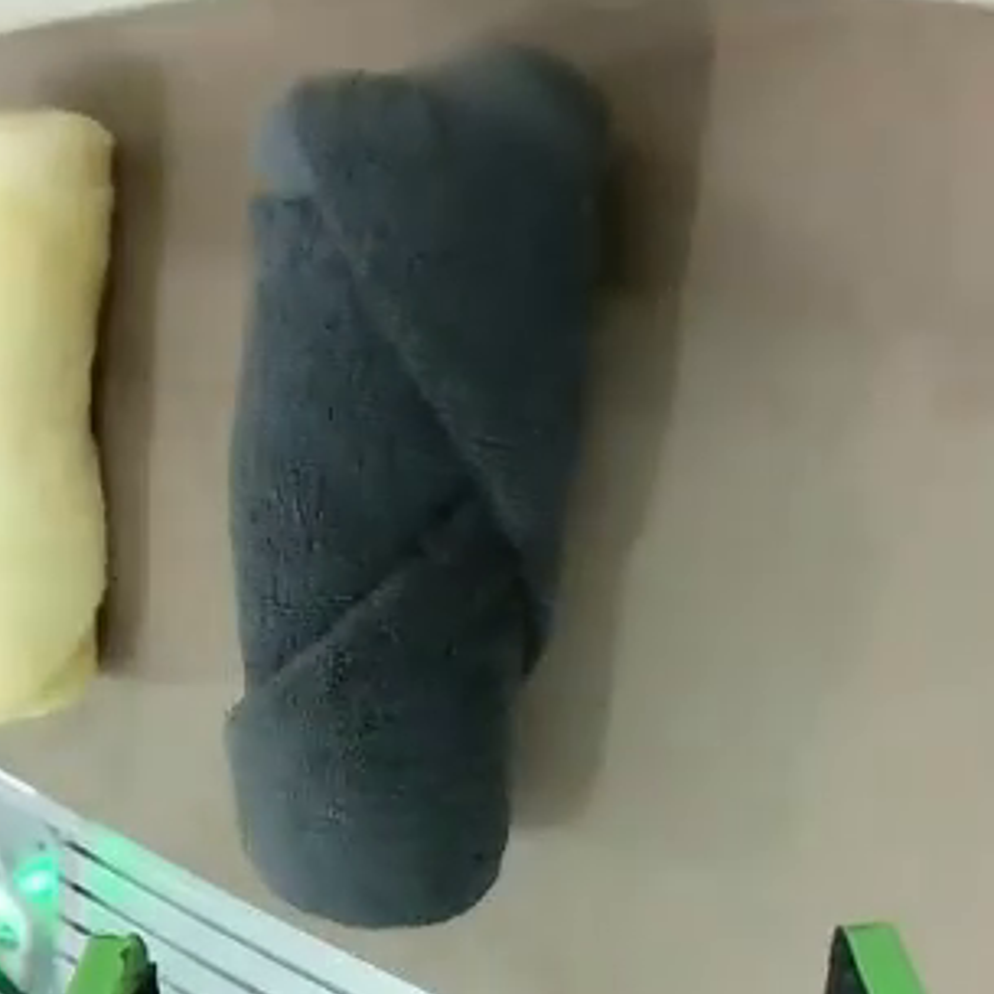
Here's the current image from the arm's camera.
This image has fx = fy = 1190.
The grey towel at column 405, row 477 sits 27 centimeters from the camera.
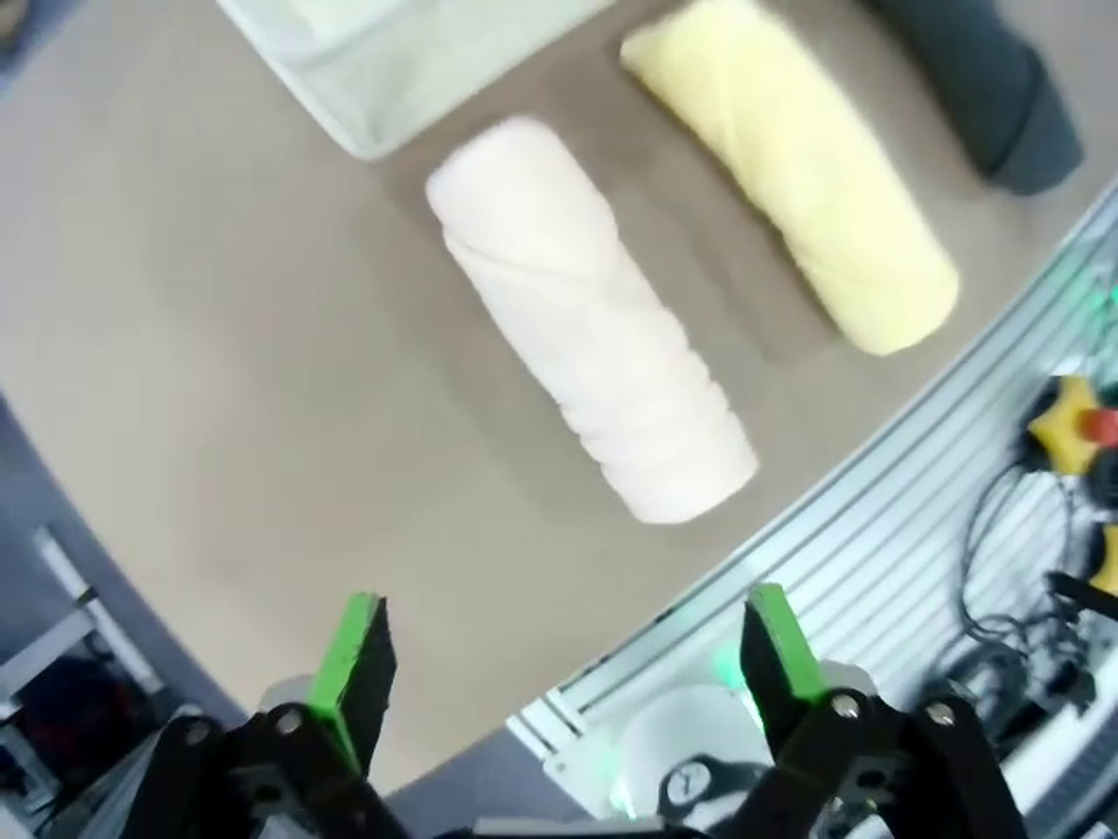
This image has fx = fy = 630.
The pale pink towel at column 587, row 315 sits 29 centimeters from the camera.
